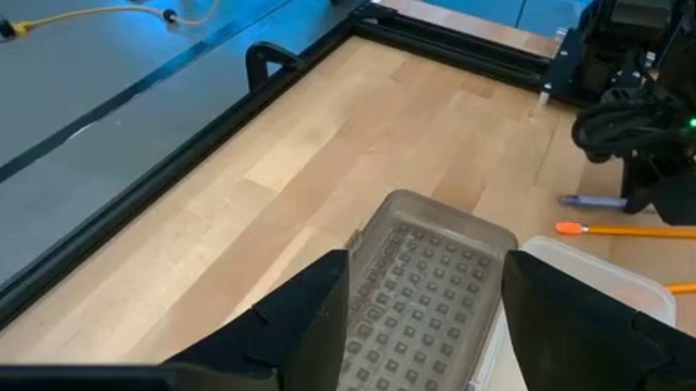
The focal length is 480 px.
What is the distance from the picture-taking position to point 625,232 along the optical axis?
49.4cm

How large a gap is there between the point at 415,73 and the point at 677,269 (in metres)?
0.423

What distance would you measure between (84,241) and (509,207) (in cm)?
42.0

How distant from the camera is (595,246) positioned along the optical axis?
483 mm

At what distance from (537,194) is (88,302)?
459 mm

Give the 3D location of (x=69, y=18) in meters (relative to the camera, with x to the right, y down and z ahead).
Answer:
(-1.506, -0.960, 2.698)

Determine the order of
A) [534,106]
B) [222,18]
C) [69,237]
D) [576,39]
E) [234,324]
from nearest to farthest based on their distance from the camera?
[234,324], [69,237], [534,106], [576,39], [222,18]

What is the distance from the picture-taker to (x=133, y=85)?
2287 millimetres

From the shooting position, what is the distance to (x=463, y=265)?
0.452 meters

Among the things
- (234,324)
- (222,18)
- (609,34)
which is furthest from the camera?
(222,18)

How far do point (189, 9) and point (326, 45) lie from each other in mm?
2442

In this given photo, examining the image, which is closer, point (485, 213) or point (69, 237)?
point (69, 237)

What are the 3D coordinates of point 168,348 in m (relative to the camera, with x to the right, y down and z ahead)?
(-0.142, 0.122, 0.392)

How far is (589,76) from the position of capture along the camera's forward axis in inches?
24.59

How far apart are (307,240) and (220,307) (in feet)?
0.338

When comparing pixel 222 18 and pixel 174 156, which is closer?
pixel 174 156

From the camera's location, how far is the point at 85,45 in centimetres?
251.9

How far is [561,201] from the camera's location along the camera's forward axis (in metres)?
0.527

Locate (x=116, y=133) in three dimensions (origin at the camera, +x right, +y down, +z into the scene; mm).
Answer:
(-950, -258, 2047)

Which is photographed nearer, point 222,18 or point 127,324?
point 127,324

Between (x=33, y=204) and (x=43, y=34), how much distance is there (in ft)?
4.143

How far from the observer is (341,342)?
10.0cm

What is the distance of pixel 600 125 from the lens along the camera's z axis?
401mm
